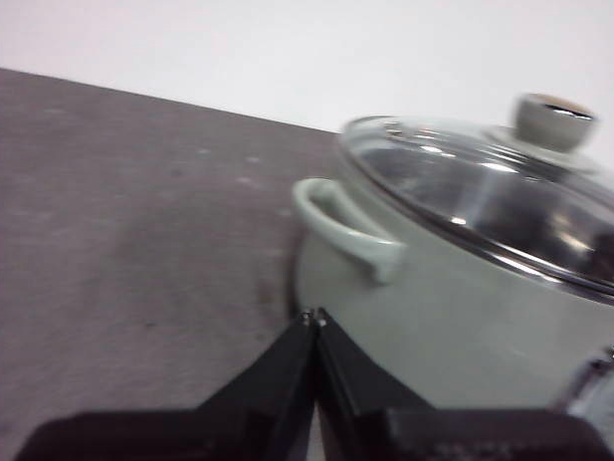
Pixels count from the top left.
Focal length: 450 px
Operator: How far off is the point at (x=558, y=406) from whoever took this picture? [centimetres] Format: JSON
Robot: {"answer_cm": 21.2}
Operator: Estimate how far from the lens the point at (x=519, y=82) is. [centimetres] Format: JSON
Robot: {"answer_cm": 81.0}
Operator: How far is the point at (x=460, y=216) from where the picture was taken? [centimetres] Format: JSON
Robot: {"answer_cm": 36.7}
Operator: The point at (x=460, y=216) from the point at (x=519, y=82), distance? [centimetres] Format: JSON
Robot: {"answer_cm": 57.2}
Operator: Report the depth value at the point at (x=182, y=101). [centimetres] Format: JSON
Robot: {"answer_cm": 74.6}
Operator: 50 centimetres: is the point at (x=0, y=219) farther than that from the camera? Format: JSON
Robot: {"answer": false}
